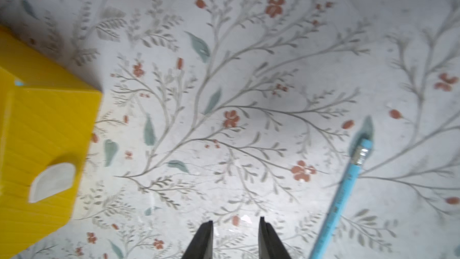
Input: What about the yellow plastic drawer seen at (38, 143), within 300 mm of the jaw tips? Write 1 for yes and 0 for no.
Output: 1
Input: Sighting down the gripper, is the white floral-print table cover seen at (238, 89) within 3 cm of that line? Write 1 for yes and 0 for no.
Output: 0
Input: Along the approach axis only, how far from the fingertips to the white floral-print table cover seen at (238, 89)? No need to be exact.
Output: 9 cm along the approach axis.
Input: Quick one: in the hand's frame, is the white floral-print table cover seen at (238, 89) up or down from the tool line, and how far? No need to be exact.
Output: The gripper should go 5 cm up.
